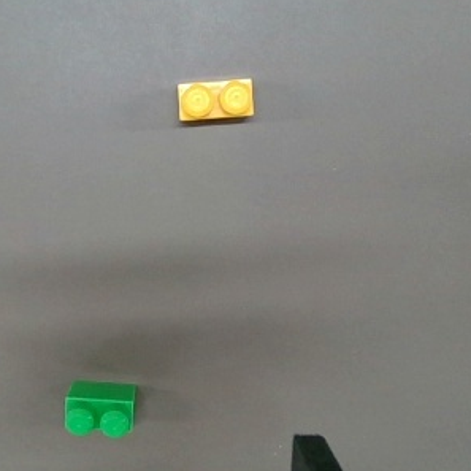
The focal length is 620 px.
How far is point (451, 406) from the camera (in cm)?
59.6
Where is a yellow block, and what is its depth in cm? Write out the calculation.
Location: (205, 100)
Edges: (180, 102), (253, 98)
Span in the image = sqrt((253 - 180)^2 + (102 - 98)^2) = 73 px
True span: about 6.1 cm
Distance from the camera = focal length * true span / span in the image = 620 * 6.1 / 73 = 51.8 cm
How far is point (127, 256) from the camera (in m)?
0.580
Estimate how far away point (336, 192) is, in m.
0.566
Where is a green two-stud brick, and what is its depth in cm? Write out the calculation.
Location: (95, 405)
Edges: (65, 407), (133, 410)
Span in the image = sqrt((133 - 65)^2 + (410 - 407)^2) = 68 px
True span: about 6.3 cm
Distance from the camera = focal length * true span / span in the image = 620 * 6.3 / 68 = 57.4 cm
